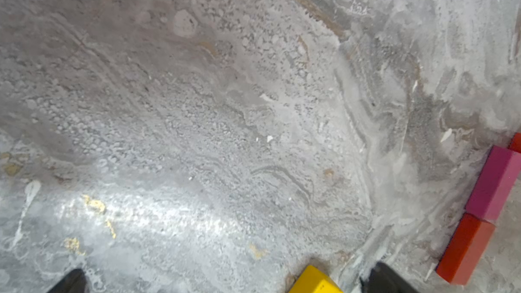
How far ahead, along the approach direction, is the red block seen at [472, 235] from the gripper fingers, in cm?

Still 12.0 centimeters.

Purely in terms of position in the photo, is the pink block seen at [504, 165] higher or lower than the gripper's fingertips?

In the photo, the pink block seen at [504, 165] appears higher than the gripper's fingertips.

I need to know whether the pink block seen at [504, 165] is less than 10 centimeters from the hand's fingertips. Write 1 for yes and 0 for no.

0

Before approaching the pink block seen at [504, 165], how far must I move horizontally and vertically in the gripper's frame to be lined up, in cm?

Shift 23.3 centimeters to the right and 5.9 centimeters down.

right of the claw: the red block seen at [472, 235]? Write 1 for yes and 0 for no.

1

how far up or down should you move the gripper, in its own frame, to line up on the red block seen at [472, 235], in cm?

The up/down move of the end effector in its own frame that lines it up with the red block seen at [472, 235] is 11.7 centimeters down.

